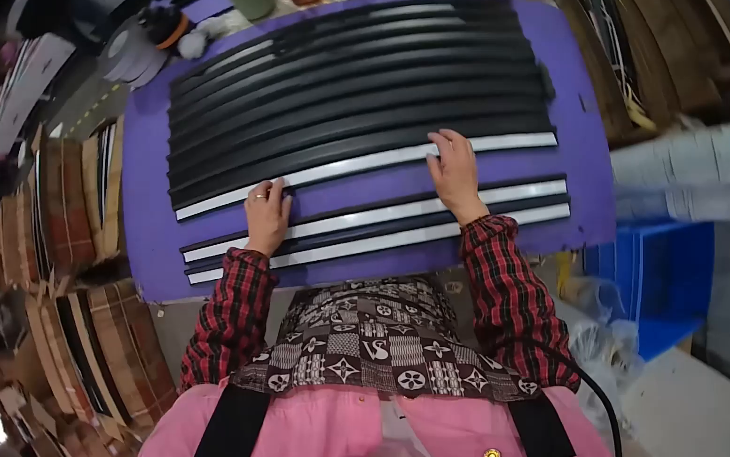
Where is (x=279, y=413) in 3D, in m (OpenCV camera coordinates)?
(-0.062, 0.129, 0.167)

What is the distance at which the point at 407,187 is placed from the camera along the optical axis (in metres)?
0.493

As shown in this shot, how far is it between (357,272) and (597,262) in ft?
3.861

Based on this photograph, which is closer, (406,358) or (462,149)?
(406,358)

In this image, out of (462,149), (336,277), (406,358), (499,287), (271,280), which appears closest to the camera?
(406,358)

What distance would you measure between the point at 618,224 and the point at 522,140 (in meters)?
0.840

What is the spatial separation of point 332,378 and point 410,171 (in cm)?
38.8

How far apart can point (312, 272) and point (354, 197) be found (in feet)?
0.529

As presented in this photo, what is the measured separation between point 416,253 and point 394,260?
0.041 m

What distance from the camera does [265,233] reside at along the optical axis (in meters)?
0.445

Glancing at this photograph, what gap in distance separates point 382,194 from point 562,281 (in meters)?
1.173

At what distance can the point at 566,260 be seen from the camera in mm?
1139

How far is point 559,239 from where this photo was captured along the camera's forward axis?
1.553ft

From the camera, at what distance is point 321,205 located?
0.520m

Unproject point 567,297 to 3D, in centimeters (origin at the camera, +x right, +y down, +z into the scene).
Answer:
(93.5, 30.2, 107.1)

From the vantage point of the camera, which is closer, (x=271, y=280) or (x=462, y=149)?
(x=462, y=149)

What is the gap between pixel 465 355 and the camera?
215mm

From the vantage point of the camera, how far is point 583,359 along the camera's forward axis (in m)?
0.682

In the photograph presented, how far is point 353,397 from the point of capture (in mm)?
187

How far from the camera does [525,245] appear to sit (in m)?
0.487

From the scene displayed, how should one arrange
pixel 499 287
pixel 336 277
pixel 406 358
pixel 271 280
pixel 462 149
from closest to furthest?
pixel 406 358 < pixel 499 287 < pixel 462 149 < pixel 271 280 < pixel 336 277

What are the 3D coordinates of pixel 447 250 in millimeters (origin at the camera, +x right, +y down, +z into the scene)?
(148, 38, 503)
